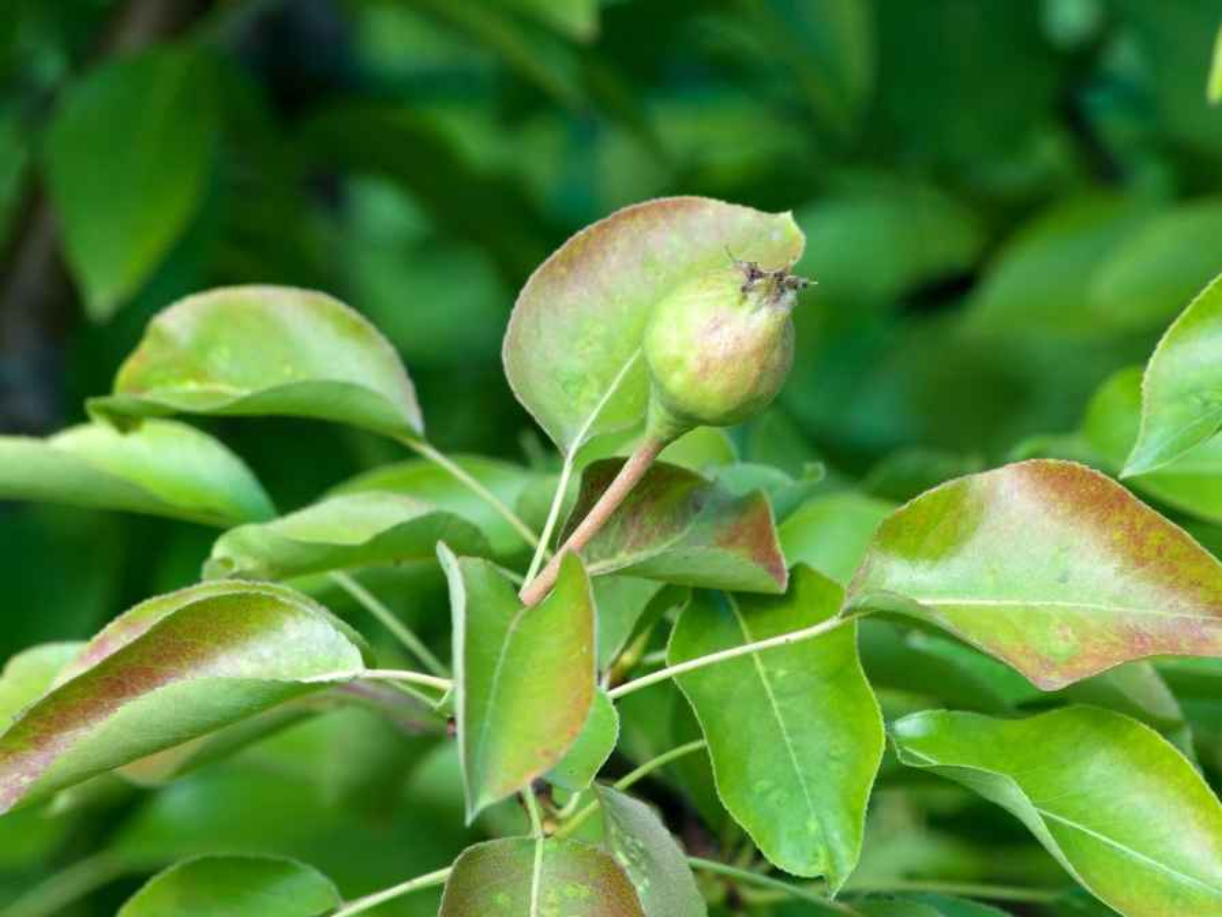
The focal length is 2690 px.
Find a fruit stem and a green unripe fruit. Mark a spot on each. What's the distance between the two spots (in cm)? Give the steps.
Fruit stem: at (595, 517), depth ≈ 40.4 cm
Green unripe fruit: at (720, 347), depth ≈ 38.2 cm
Offset across the image ≈ 3.1 cm
Depth offset = 40.4 - 38.2 = 2.2 cm
Distance = √(offset across the image² + depth offset²) = √(3.1² + 2.2²) = 3.8 cm
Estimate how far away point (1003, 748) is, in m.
0.41
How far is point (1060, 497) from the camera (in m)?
0.39
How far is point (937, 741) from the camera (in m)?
0.41
